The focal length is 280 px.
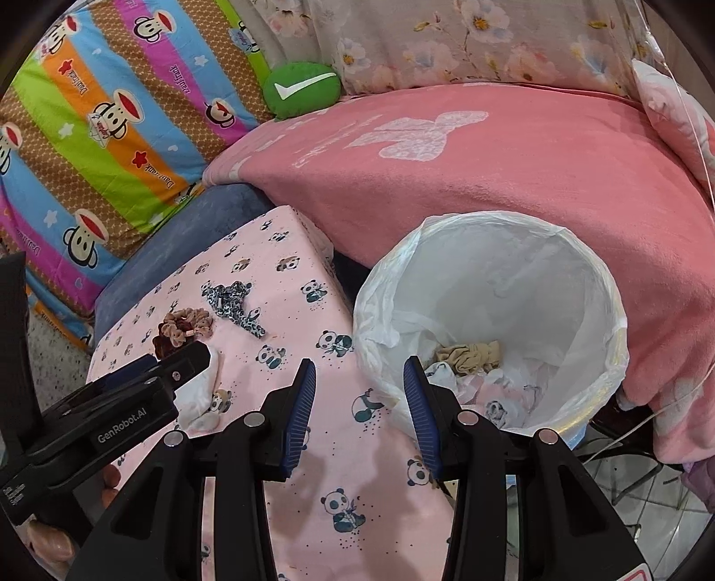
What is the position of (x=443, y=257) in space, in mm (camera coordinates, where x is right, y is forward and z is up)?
(101, 319, 52)

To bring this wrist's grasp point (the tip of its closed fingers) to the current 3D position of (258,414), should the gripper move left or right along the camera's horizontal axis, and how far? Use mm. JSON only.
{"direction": "left", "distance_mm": 33}

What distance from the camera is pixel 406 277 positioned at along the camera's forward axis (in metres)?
0.294

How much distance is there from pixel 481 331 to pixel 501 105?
1.675ft

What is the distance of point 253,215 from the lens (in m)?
0.783

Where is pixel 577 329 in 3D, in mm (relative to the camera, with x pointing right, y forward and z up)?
(241, 235, -31)

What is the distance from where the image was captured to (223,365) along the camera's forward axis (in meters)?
0.286

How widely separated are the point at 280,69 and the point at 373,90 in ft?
1.514

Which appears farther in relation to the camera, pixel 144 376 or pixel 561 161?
pixel 561 161

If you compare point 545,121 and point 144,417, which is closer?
point 144,417

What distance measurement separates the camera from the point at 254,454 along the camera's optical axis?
0.219ft

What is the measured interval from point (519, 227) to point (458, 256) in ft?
0.280

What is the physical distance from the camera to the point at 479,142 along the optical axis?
13.90 inches

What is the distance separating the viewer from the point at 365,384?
0.220 m

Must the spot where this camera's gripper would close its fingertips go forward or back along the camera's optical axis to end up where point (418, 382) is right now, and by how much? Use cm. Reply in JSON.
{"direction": "back", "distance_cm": 2.8}

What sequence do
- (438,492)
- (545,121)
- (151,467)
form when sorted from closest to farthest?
(151,467) → (438,492) → (545,121)

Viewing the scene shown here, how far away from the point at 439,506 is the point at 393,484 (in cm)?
3.7

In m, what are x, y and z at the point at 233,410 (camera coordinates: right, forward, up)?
(-0.125, 0.241, -0.110)

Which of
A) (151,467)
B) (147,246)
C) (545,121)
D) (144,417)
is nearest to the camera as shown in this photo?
(151,467)

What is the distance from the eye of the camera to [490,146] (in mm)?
336

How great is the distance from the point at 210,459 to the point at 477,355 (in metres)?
0.396

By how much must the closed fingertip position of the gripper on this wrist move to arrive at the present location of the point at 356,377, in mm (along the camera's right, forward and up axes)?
(-3, 97, -28)

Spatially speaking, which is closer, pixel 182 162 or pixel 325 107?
pixel 182 162

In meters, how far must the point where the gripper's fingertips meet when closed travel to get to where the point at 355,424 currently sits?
0.092

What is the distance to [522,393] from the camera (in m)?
0.363

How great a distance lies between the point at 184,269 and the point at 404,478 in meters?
0.552

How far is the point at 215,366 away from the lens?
283 mm
